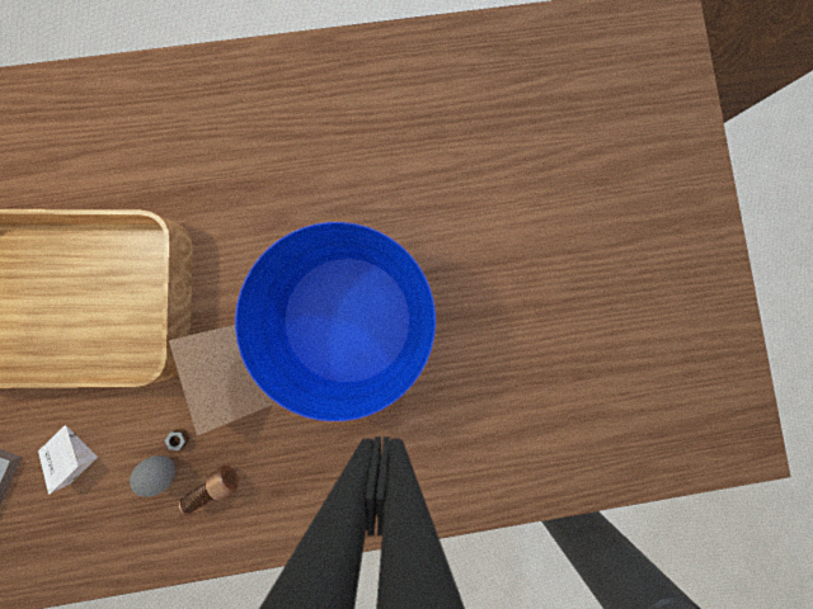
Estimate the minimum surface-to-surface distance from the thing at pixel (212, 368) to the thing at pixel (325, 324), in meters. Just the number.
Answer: 0.04
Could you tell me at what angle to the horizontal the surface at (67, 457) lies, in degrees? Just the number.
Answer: 25
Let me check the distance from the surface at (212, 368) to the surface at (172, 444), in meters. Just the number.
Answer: 0.10
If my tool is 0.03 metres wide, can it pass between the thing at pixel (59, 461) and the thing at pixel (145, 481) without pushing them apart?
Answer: Yes
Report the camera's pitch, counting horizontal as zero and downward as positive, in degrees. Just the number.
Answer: 87
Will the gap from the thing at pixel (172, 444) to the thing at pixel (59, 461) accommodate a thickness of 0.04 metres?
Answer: Yes
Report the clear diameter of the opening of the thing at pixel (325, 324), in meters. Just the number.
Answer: 0.19
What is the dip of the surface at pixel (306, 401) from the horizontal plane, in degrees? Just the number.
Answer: 74
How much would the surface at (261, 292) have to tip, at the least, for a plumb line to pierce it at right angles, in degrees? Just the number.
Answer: 74
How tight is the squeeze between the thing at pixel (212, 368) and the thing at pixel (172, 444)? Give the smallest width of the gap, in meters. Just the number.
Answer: 0.04
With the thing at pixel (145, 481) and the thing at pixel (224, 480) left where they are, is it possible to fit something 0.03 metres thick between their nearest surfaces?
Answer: No
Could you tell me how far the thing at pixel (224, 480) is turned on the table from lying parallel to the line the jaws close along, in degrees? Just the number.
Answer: 32
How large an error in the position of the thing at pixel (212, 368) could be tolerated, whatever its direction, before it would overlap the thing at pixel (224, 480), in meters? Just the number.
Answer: 0.04
